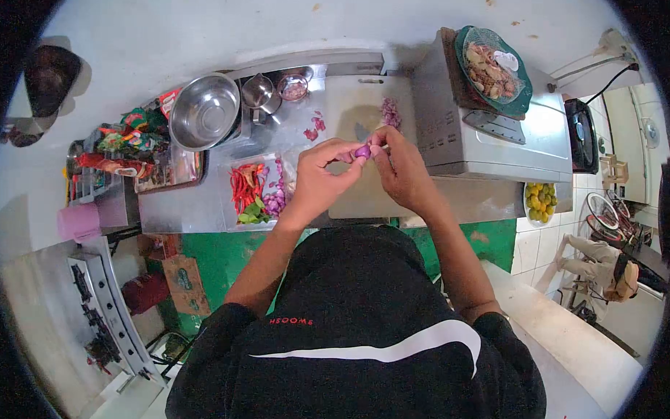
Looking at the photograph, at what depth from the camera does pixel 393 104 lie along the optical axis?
0.598 metres

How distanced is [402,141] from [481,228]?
164.4 cm

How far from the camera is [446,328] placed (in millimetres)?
199

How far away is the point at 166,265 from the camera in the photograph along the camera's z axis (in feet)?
4.609

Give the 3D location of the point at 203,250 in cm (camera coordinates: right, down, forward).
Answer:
(-99.0, 30.6, 145.5)

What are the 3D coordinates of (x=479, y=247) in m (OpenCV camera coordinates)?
(1.173, 0.304, 1.523)

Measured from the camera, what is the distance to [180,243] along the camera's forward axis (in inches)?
55.81

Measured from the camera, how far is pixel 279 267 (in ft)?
1.219

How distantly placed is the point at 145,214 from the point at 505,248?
2407mm

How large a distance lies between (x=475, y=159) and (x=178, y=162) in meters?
0.871

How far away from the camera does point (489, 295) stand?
1.065 ft

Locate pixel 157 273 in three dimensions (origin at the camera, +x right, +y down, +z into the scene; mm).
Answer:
(-1510, 534, 1400)

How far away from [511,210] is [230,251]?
1672 millimetres

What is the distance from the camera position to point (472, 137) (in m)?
0.365

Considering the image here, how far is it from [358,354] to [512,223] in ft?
6.478

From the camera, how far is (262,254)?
14.20 inches

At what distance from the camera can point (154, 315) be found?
1.377m

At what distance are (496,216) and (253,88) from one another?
92.1 centimetres
